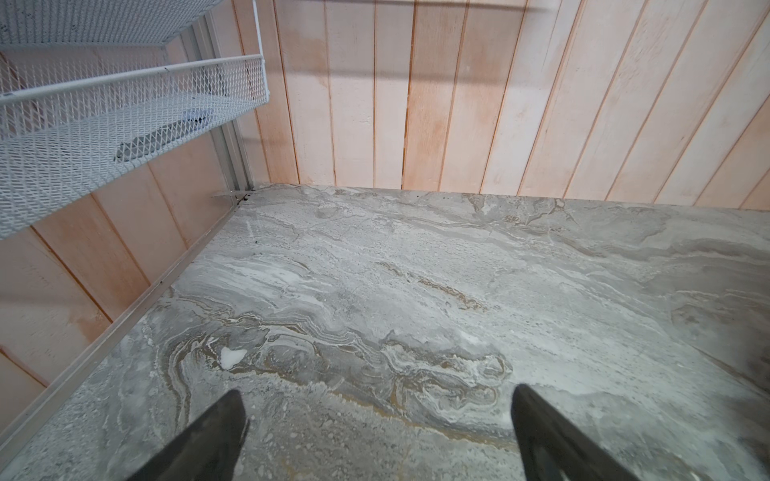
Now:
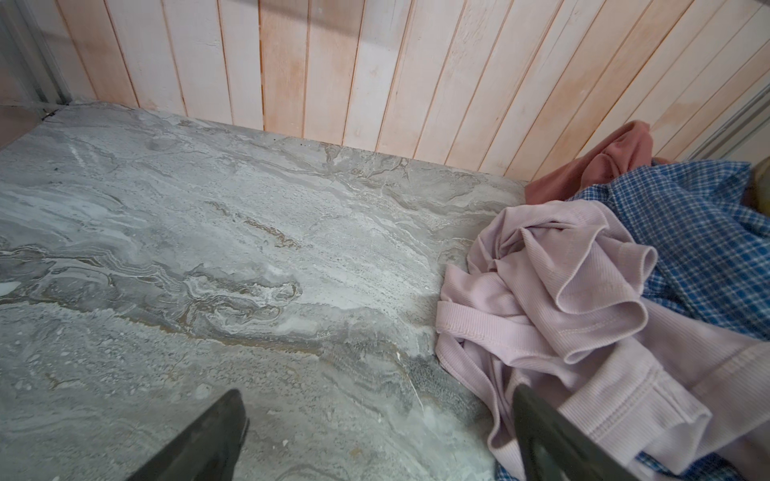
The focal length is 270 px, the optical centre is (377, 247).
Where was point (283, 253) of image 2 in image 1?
[471, 317]
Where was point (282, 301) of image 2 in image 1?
[493, 379]
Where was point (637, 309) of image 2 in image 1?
out of view
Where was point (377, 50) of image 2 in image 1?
[526, 92]
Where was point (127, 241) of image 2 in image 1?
[320, 306]
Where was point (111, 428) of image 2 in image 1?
out of view
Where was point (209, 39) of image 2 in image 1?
[363, 117]
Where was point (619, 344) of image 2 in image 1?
out of view
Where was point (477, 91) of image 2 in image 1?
[653, 111]
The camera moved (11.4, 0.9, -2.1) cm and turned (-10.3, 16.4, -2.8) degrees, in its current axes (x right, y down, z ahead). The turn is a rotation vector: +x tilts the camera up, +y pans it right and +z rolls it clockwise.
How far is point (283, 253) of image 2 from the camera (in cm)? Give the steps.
Same point in image 1: (471, 317)
Lens distortion: small
With the camera's turn undone = (471, 317) rotated by (10.3, -16.4, 2.8) degrees = (386, 267)
Parallax in x = 386 - 283 = 103 px
Pixels from centre = 386 - 377 = 9 px
Depth = (focal length * move right - pixels from centre * move ahead) / parallax = (270 * 11.4 - 9 * (-2.1)) / 103 = (3078 - (-18.9)) / 103 = 3096.9 / 103 = 30.1 cm
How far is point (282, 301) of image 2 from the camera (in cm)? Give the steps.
Same point in image 1: (493, 379)
Lens distortion: small, but non-square pixels can throw off triangulation
Depth by eye: about 26.1 cm
